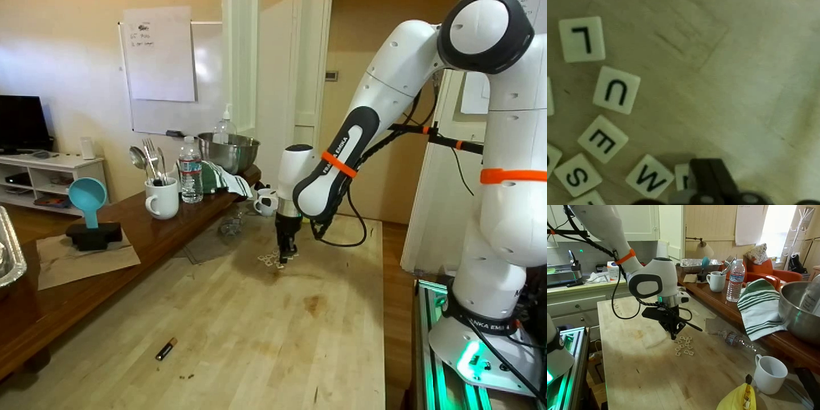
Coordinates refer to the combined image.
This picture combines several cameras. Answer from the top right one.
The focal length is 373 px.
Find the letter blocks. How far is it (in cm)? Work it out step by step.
Pixel: (602, 140)
Edge pixels: (588, 127), (617, 152)
Size in the image = √((617 − 588)² + (152 − 127)²) = 38 px
Physical size ≈ 1.9 cm
Depth = focal length × physical size ÷ size in the image = 373 × 1.9 ÷ 38 = 18.6 cm
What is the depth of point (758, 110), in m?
0.173
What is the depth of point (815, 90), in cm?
16.7
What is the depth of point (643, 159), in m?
0.185
